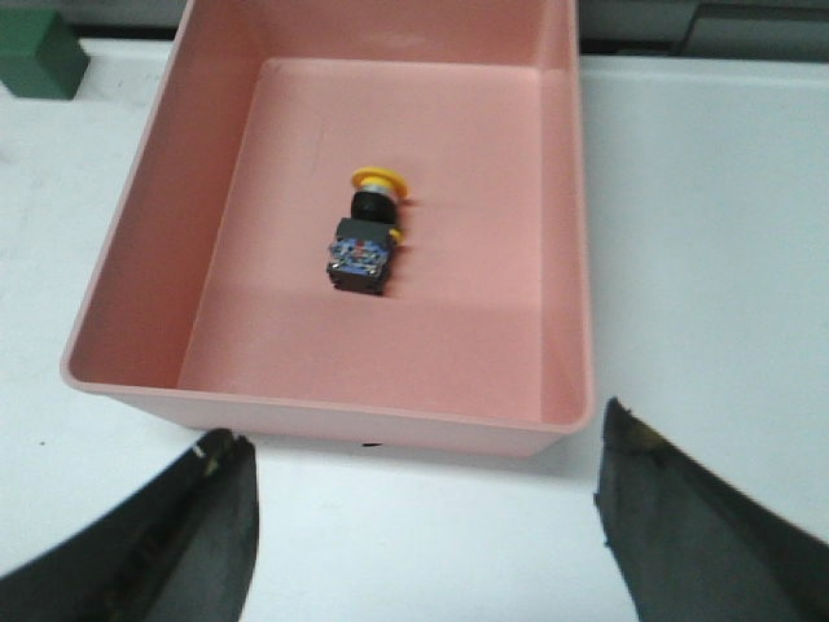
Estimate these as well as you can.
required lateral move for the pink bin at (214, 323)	Left.
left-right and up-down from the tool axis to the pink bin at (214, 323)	130 millimetres left, then 88 millimetres down.
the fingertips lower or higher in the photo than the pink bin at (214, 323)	Lower.
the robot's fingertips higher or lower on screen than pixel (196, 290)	Lower.
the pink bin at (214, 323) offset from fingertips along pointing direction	275 millimetres.
